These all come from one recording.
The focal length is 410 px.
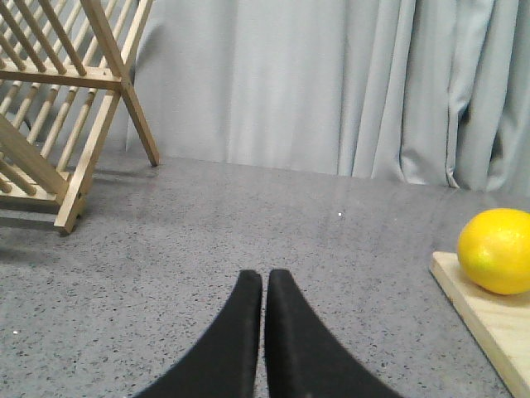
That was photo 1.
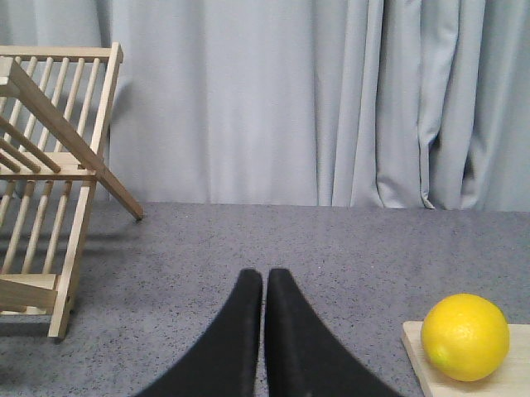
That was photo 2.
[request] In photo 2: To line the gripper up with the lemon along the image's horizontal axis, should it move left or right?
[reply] right
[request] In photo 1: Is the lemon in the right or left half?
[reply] right
